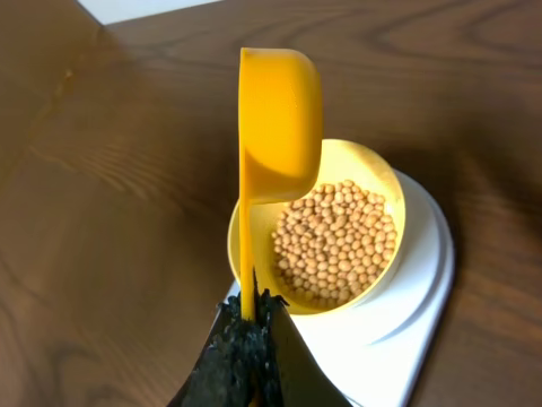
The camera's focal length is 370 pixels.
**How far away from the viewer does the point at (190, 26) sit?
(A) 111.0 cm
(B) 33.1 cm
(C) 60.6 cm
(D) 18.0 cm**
(C)

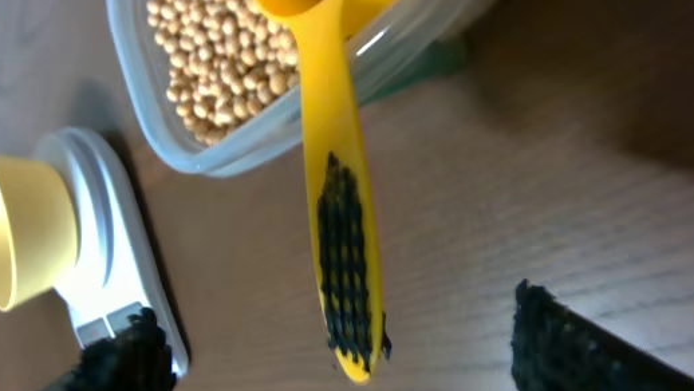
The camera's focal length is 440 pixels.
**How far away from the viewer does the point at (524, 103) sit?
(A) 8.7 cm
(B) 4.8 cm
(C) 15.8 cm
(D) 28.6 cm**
(C)

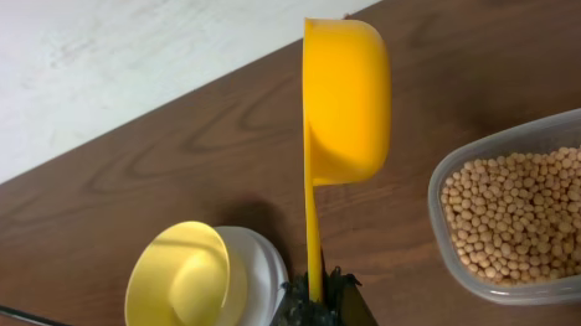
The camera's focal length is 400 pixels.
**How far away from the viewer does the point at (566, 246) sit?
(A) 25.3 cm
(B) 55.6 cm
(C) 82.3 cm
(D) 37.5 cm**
(A)

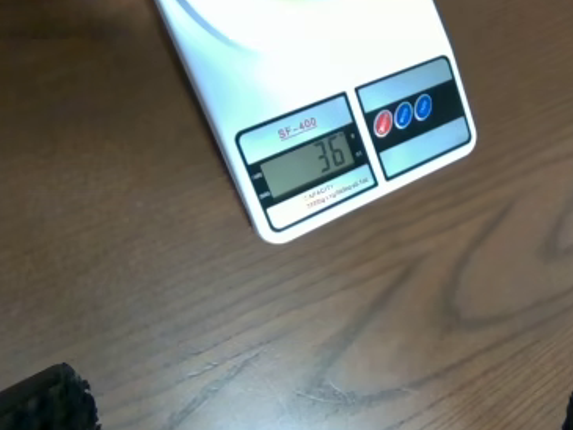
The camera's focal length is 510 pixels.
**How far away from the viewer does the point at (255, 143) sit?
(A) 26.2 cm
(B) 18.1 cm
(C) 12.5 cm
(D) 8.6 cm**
(A)

